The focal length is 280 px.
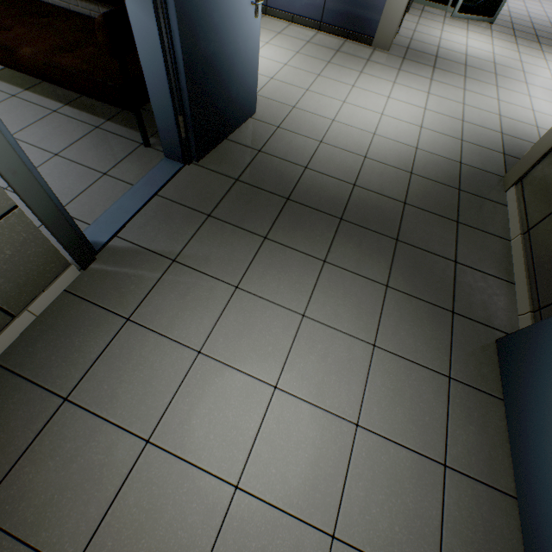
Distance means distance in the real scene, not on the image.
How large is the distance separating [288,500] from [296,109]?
11.9 ft

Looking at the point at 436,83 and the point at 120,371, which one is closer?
the point at 120,371

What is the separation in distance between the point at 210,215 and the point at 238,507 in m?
1.89

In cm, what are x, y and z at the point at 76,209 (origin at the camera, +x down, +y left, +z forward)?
(-52, 154, 213)

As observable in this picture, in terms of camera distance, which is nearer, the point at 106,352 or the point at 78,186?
the point at 106,352

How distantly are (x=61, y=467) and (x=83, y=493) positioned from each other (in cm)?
16

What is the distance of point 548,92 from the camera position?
4.43 metres

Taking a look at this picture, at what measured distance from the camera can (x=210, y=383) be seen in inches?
62.3

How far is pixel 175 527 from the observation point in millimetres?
1248

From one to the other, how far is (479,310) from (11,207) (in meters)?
2.94

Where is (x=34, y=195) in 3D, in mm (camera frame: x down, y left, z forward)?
(-400, 1199, 1368)

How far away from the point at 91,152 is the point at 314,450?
2.95 meters

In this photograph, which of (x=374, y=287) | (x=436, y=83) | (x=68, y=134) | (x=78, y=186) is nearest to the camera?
(x=374, y=287)

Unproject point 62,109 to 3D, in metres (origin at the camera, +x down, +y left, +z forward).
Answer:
(-1.68, 2.14, 2.77)

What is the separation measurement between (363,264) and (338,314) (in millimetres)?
507

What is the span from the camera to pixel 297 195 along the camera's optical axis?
2494 mm

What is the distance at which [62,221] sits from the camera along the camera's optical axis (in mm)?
1566

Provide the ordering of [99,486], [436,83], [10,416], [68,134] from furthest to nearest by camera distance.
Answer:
1. [436,83]
2. [68,134]
3. [10,416]
4. [99,486]

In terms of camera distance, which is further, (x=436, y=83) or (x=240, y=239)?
(x=436, y=83)

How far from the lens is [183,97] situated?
2078mm

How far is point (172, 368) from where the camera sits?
160 cm

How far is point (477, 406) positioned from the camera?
1.68 meters

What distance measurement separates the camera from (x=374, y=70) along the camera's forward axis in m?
4.12
